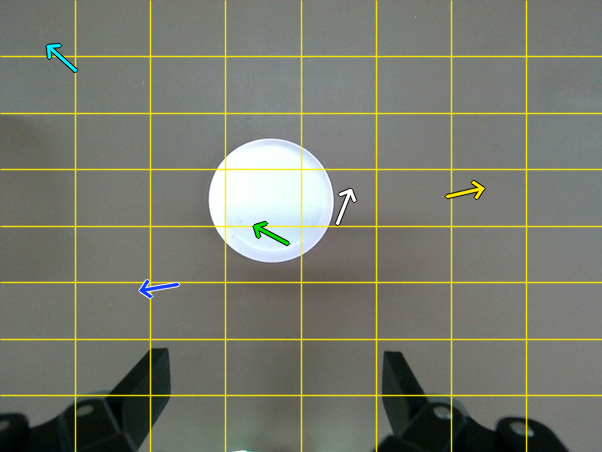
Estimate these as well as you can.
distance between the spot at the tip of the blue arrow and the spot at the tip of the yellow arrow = 56cm
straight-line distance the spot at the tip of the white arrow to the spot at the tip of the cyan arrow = 48cm
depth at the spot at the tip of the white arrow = 56cm
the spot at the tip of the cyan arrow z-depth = 51cm
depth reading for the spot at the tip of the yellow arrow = 56cm
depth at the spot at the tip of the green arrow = 56cm
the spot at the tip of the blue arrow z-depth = 58cm
